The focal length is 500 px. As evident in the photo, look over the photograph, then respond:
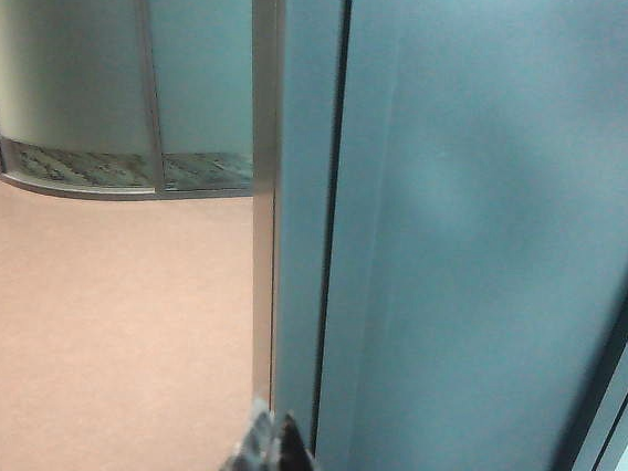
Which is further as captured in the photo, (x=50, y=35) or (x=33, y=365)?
(x=50, y=35)

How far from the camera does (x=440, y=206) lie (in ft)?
0.883

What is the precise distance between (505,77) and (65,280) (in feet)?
6.113

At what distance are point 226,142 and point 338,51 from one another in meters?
2.298

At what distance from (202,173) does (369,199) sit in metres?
2.329

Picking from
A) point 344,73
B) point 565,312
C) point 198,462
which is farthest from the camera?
point 198,462

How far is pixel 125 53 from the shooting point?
2.129 metres

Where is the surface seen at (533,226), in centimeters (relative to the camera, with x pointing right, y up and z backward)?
(13.0, 0.6, -29.6)

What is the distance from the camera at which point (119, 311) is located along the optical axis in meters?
1.686

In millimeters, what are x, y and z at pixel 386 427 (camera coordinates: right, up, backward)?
(49, -131, -342)

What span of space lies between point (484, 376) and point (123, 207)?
2257 millimetres

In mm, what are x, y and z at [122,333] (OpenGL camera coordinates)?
(-599, -306, -1585)

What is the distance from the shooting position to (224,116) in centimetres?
237.1

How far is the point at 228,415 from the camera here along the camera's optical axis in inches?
52.46

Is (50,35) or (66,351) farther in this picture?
(50,35)

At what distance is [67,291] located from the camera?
1760 mm

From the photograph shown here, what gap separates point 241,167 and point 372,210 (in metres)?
2.328

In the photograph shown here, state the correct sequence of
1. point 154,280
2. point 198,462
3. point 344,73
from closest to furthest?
point 344,73 → point 198,462 → point 154,280

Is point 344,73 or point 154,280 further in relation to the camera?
point 154,280

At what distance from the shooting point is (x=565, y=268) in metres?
0.319

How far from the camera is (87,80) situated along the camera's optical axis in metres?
2.158

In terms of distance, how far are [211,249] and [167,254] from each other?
174 millimetres

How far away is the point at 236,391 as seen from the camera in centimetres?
140.5
